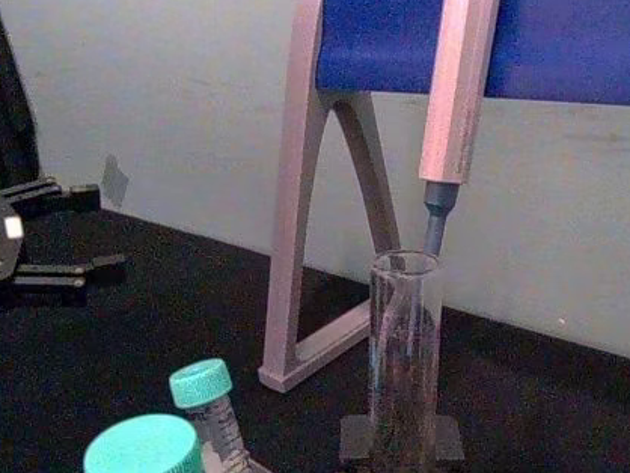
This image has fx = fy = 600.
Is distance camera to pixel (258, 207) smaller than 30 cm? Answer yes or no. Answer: no
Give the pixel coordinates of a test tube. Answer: (404, 383)
